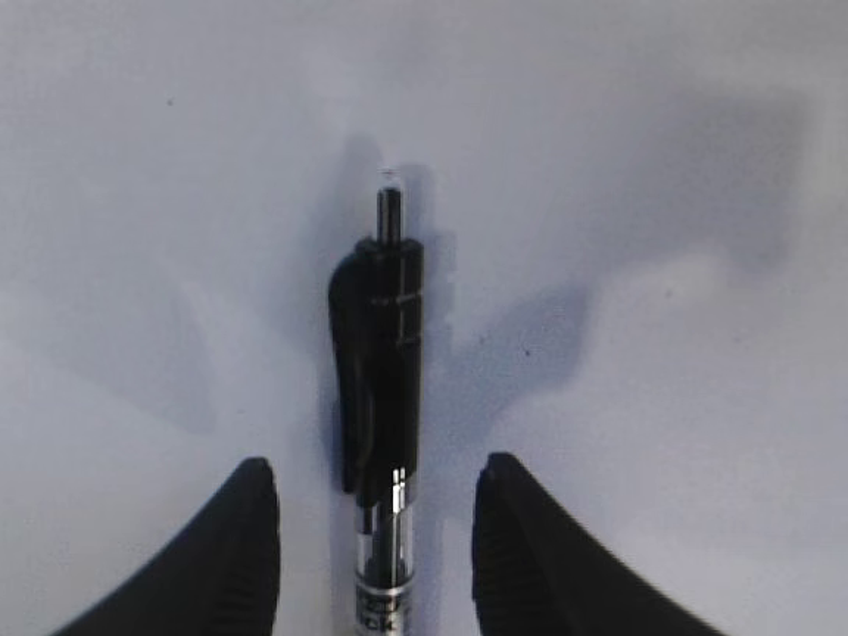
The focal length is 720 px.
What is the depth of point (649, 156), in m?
0.121
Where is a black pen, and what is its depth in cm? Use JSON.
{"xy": [384, 355], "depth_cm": 12.1}
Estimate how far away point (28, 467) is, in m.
0.136
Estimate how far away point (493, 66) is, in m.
0.115
